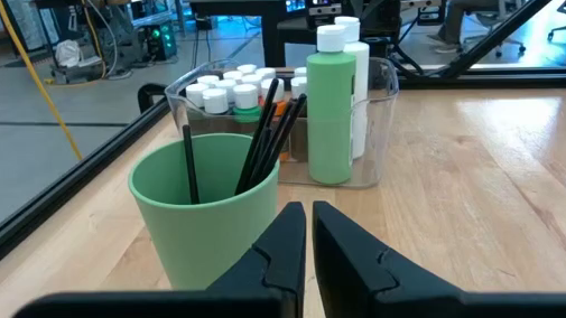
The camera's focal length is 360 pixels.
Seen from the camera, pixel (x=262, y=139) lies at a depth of 22cm.
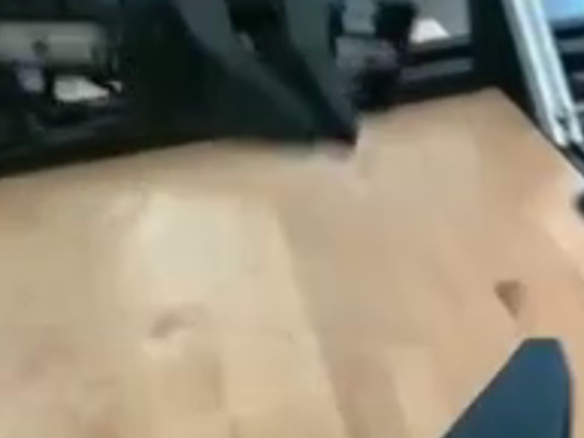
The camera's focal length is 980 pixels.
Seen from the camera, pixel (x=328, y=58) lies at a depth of 35cm.
